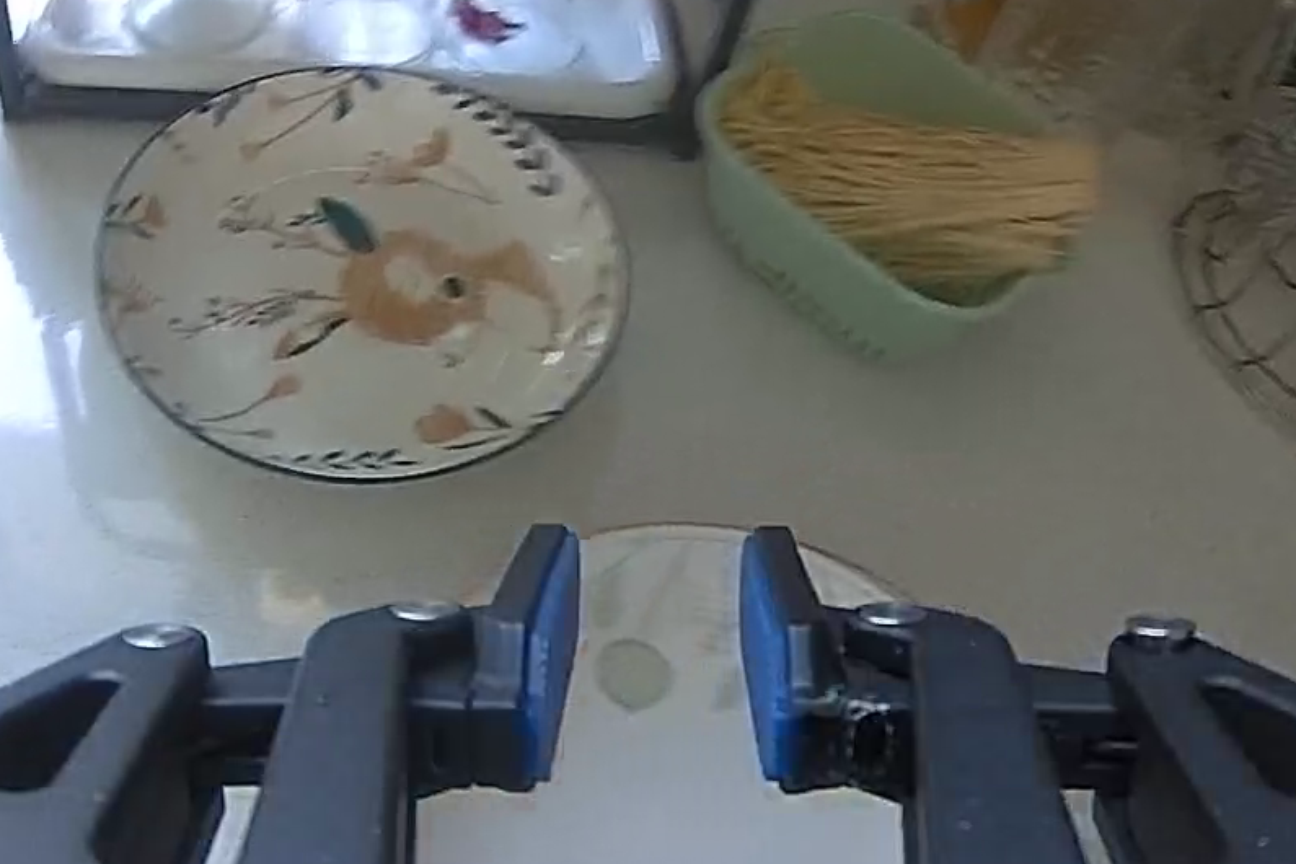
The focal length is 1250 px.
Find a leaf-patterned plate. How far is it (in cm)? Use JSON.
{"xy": [356, 274], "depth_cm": 43.6}
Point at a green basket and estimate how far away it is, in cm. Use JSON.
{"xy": [863, 61], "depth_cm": 51.4}
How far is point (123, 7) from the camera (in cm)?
48.1
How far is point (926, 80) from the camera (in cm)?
51.9
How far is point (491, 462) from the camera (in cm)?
40.6
